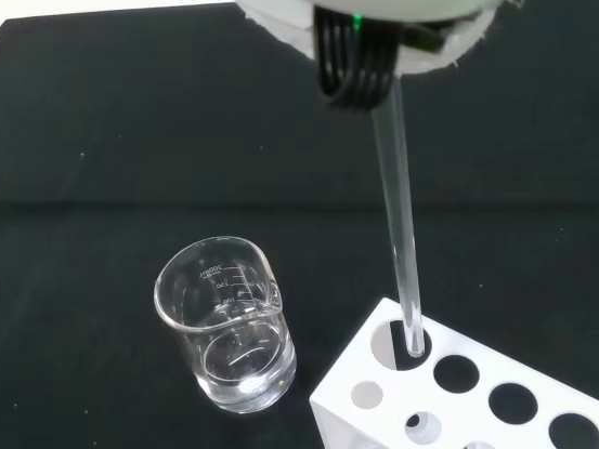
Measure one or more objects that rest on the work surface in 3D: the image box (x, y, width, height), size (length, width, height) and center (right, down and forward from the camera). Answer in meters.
glass beaker: [154, 237, 142, 176]; [0.066, 0.066, 0.098]; [-0.042, 0.065, 0.415] m

